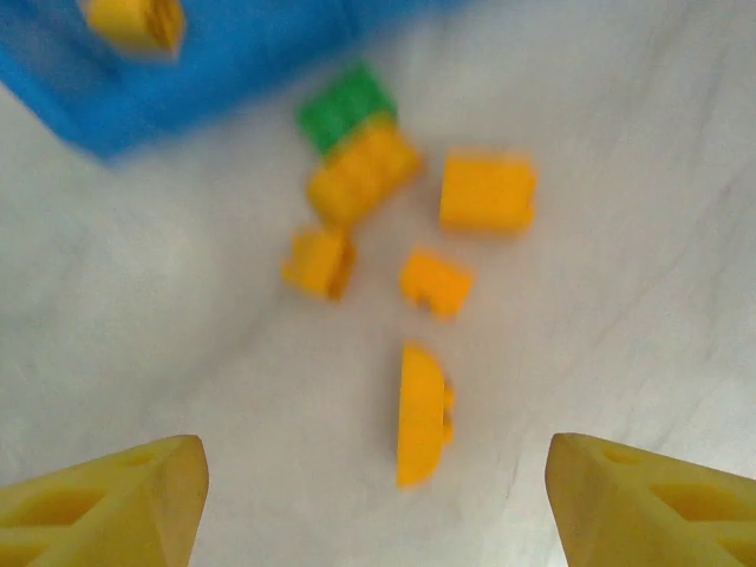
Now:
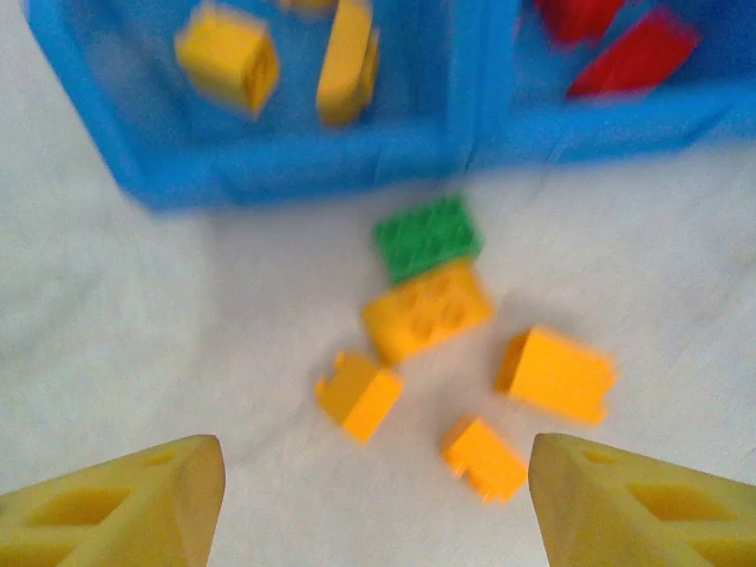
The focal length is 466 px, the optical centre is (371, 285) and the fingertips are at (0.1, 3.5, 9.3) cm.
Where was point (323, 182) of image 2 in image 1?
[234, 88]
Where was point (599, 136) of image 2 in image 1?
out of view
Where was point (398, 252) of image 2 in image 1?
[322, 131]
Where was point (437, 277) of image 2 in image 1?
[361, 143]
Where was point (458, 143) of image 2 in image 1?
[330, 9]
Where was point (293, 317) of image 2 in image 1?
[250, 216]
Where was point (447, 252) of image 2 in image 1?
[364, 118]
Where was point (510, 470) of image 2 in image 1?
[455, 283]
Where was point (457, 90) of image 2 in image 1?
out of view
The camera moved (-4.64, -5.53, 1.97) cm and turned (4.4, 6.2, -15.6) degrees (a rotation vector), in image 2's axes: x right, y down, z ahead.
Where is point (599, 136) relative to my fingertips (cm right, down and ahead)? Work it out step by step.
In image 1: out of view, so can't triangulate
Depth by eye ≈ 20.1 cm
Right of the camera ≈ 10.0 cm
Down from the camera ≈ -6.5 cm
Offset = (right, down, depth) - fingertips = (10.0, -6.5, 20.1) - (0.1, 3.5, 9.3) = (9.9, -10.0, 10.8) cm
If I closed now, would that point be between the fingertips? no
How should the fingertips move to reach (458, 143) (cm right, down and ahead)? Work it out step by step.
In image 1: (330, 9)
Lens distortion: small
With the camera's turn undone = (330, 9) rotated by (-4.4, -6.2, 15.6) degrees = (351, 46)
Shift in x = 351 - 458 = -107 px
Pixels from centre = 351 - 371 = -20 px
Depth = (focal length · move right - pixels from centre · move ahead) / shift = (466 · (-4.64) - (-20) · 1.97) / (-107) = (-2162.24 - (-39.4)) / (-107) = -2122.84 / (-107) = 19.8 cm
Right of the camera = (x - centre x) · depth / focal length = (458 - 371) · 19.8 / 466 = 3.7 cm
Down from the camera = (y - centre y) · depth / focal length = (143 - 285) · 19.8 / 466 = -6.0 cm
Offset = (right, down, depth) - fingertips = (3.7, -6.0, 19.8) - (0.1, 3.5, 9.3) = (3.6, -9.5, 10.5) cm
If I closed now, would that point be between the fingertips? no
